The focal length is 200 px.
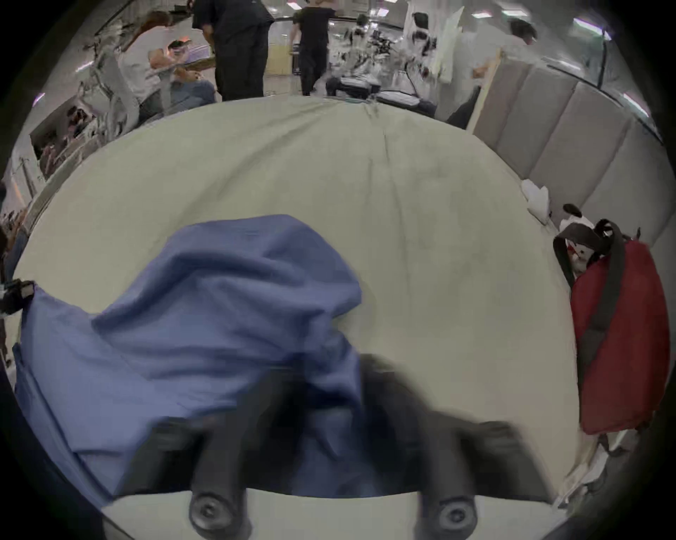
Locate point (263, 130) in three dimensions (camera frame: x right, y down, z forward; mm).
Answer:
(-125, -234, 267)

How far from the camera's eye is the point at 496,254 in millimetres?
168

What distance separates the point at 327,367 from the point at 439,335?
0.078m

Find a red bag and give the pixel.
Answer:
(623, 329)

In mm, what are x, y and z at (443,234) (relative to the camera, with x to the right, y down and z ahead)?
(99, -33, 170)

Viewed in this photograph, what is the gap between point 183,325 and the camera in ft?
0.302

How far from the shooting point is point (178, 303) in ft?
0.321

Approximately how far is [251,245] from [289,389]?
0.084 meters

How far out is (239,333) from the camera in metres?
0.095

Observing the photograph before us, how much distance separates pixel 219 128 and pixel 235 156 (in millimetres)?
179

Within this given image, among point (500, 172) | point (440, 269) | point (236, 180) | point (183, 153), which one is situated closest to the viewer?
point (440, 269)

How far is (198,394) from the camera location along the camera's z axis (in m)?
0.075

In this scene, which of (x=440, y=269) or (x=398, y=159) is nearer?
(x=440, y=269)

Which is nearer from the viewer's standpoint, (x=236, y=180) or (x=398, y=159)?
(x=236, y=180)

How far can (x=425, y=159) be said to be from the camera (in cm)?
25.9

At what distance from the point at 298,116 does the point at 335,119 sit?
2.93 inches

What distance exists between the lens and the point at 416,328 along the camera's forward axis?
0.121 meters

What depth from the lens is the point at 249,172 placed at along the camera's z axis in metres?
0.192
